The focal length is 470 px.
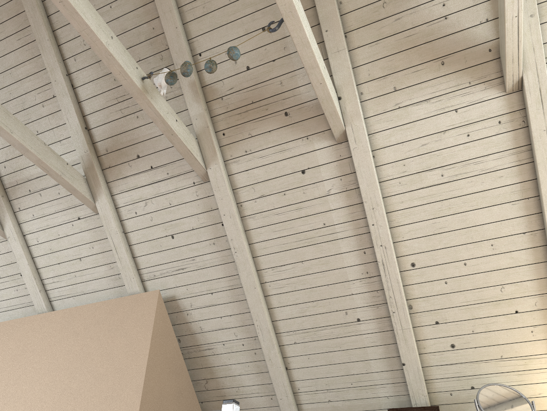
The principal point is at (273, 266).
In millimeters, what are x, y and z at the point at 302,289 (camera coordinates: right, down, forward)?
(127, 98, 2045)

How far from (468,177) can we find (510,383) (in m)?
0.85

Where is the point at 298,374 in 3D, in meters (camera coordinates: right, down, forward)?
(0.12, 0.50, 2.17)

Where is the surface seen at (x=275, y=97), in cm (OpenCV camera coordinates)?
(1, -66, 184)

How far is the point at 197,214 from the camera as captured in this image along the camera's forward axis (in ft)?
6.87

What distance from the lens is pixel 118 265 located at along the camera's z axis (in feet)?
7.39

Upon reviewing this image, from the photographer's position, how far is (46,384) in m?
2.20

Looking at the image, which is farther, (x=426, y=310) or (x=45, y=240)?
(x=45, y=240)

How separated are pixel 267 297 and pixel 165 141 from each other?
2.67 feet

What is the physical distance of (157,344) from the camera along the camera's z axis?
2.10 m

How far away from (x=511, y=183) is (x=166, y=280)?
1516 mm

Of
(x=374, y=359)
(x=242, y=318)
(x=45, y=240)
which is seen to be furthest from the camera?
(x=45, y=240)

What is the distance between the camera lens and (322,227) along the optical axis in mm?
1937

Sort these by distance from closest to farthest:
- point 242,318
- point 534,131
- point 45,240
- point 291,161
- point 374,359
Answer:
1. point 534,131
2. point 291,161
3. point 374,359
4. point 242,318
5. point 45,240

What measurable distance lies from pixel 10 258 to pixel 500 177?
238cm

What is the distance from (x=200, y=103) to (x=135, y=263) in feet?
2.71

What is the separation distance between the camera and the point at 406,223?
183 cm

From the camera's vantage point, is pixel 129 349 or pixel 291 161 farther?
pixel 129 349

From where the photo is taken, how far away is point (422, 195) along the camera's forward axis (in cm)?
178

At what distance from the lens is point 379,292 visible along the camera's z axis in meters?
1.95

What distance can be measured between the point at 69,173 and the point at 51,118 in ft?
1.05

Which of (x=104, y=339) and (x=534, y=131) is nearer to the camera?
(x=534, y=131)

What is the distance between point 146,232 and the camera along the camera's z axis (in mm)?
2199
